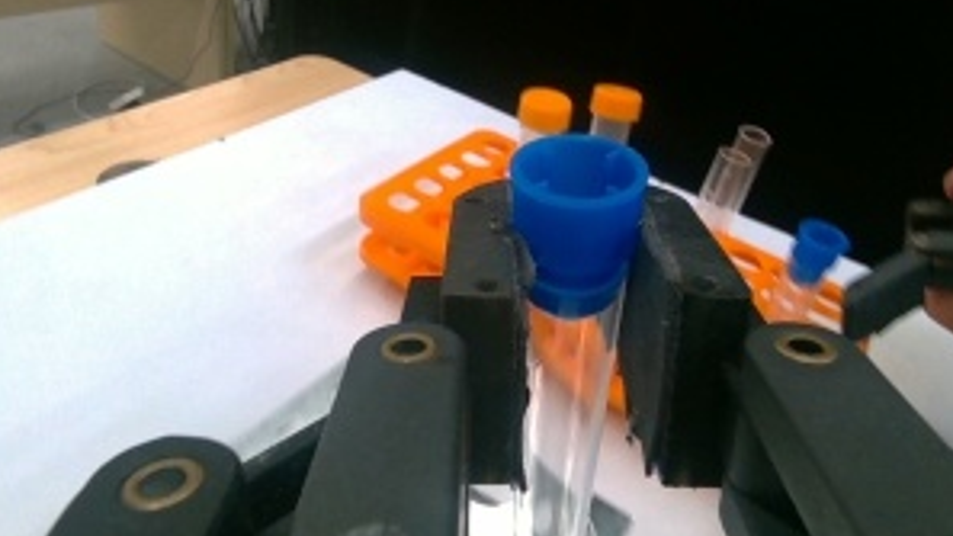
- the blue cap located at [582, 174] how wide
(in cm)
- 1.7 cm
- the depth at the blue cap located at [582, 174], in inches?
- 4.5 in
